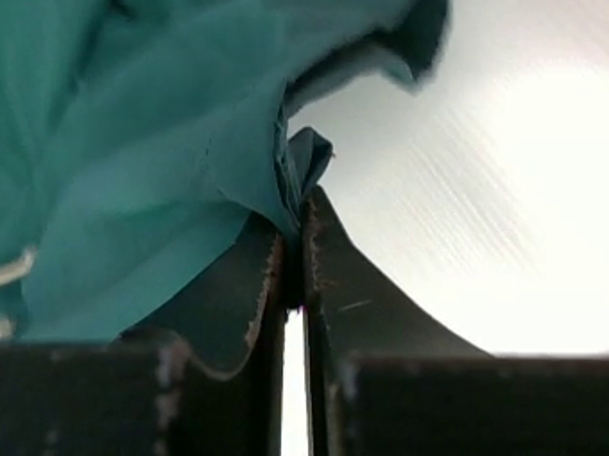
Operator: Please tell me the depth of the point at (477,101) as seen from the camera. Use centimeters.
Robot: 31.9
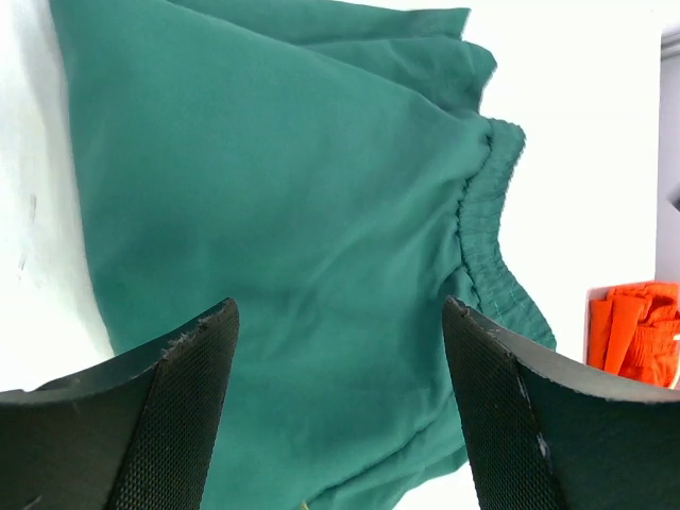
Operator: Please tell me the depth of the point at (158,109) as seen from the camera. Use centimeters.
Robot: 15.9
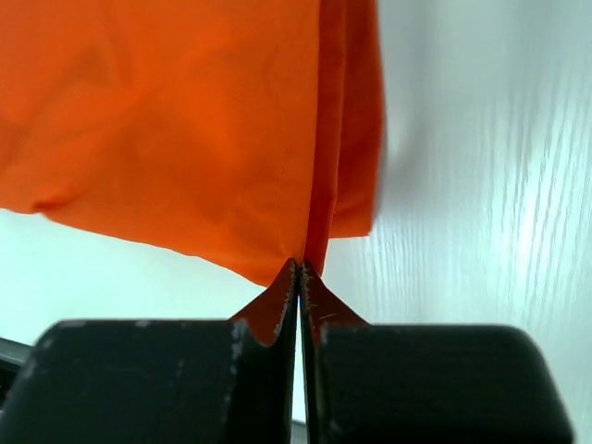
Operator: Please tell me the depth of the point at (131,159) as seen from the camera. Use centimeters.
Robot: 27.6
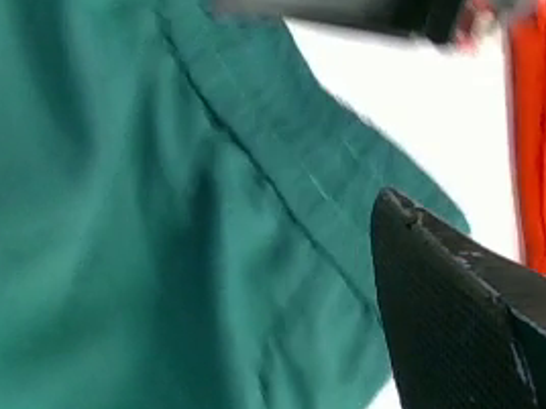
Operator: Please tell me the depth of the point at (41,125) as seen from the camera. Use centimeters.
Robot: 17.7
